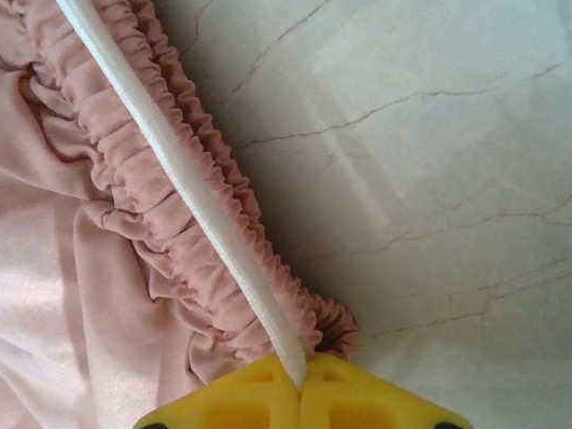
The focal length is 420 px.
Report the depth value at the spot at pixel (570,178).
=> It's roughly 0.060 meters from the lens.
Compare the spot at pixel (520,135) with the spot at pixel (450,396): which one is closer to the camera?
=> Closer: the spot at pixel (520,135)
What's the camera's distance to the spot at pixel (248,33)?
=> Its depth is about 0.085 meters.
Is the spot at pixel (487,90) nearer the camera than the spot at pixel (93,123), or is it the reverse?
=> The closer one is the spot at pixel (487,90).
Say the depth of the spot at pixel (544,179).
=> Maybe 0.062 meters.
Quick check: how far is the spot at pixel (520,135) from the spot at pixel (248,33)?
=> approx 0.054 meters
